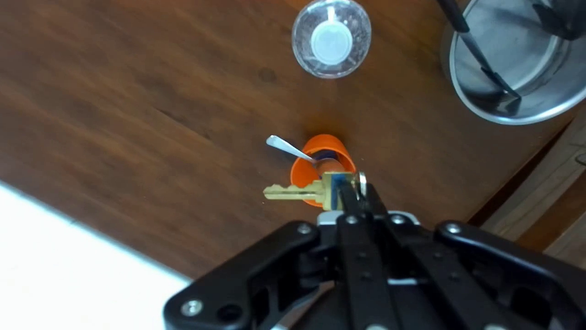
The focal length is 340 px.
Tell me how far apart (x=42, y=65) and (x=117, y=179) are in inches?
7.33

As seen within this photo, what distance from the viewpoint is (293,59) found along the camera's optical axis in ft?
1.407

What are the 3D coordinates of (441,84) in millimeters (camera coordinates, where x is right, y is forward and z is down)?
(184, 422, -104)

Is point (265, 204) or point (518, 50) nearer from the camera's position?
point (518, 50)

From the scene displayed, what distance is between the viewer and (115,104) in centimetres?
47.7

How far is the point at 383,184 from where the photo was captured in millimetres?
484

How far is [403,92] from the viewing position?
43.1cm

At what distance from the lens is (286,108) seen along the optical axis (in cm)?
45.5

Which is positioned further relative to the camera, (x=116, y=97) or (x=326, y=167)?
(x=116, y=97)

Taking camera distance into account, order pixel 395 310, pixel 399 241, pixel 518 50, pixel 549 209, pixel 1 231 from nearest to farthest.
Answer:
pixel 395 310
pixel 399 241
pixel 518 50
pixel 549 209
pixel 1 231

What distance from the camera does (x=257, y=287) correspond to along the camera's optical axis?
9.6 cm

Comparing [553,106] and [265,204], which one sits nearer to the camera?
[553,106]

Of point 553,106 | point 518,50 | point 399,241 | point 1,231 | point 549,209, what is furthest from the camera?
point 1,231

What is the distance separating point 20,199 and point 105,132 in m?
0.211

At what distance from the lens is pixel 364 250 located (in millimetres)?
100

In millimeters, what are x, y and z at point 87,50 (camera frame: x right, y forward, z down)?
(-278, 451, -157)

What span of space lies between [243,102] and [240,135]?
48 mm

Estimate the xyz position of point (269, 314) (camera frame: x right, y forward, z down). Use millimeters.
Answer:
(-8, 104, 46)

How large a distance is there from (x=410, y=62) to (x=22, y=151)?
588 mm

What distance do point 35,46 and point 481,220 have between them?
67.5cm

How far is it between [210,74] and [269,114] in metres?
0.095

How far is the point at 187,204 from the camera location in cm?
53.1

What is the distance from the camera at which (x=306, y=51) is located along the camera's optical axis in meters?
0.262
